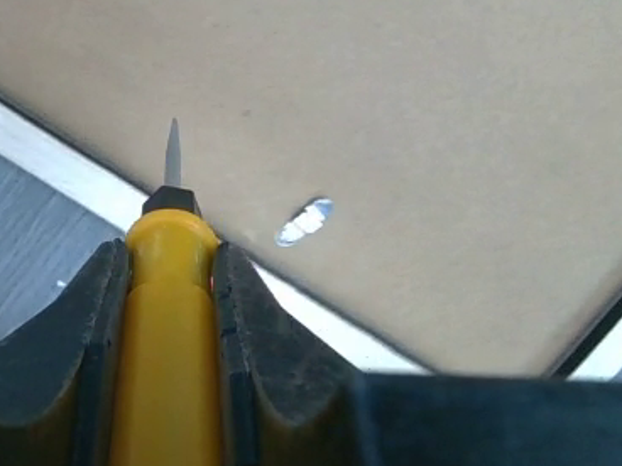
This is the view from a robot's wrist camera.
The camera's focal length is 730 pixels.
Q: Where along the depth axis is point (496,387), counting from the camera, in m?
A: Maybe 0.037 metres.
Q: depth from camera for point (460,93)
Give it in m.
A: 0.267 metres, roughly.
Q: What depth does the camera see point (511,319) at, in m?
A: Estimated at 0.305 metres.
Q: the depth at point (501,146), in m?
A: The camera is 0.277 metres from point (501,146).
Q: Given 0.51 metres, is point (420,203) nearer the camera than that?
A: Yes.
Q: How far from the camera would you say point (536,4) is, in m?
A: About 0.261 metres from the camera.
